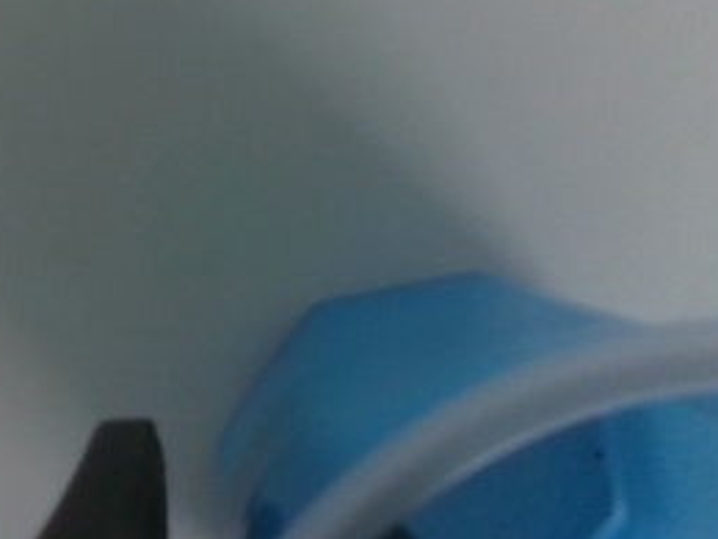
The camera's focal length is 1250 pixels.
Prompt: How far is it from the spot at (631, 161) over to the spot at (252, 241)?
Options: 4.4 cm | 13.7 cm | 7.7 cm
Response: 4.4 cm

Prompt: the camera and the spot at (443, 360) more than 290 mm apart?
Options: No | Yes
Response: No

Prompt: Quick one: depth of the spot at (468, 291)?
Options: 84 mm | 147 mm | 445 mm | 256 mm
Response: 147 mm

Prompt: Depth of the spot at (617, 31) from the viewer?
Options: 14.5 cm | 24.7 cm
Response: 14.5 cm

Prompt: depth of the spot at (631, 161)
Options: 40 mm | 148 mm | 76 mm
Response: 148 mm

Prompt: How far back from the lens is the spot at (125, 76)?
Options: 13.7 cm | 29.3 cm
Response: 13.7 cm

